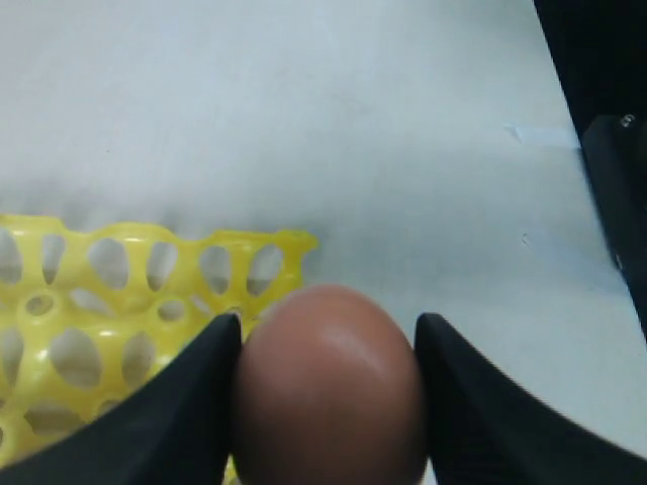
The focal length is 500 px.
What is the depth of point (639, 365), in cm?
25.8
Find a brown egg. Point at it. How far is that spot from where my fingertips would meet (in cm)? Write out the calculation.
Where the fingertips would meet: at (328, 352), depth ≈ 12.0 cm
Brown egg: at (329, 408), depth ≈ 9.3 cm
Forward = object depth − fingertip depth = 9.3 − 12.0 = -2.7 cm
Right of the fingertips ≈ 0.0 cm
Down from the fingertips ≈ 0.3 cm
Total distance = √(forward² + right² + down²) = √((-2.7)² + 0.0² + 0.3²) = 2.7 cm
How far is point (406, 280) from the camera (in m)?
0.274
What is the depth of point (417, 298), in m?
0.268
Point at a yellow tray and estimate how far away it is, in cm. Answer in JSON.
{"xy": [102, 305], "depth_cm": 22.2}
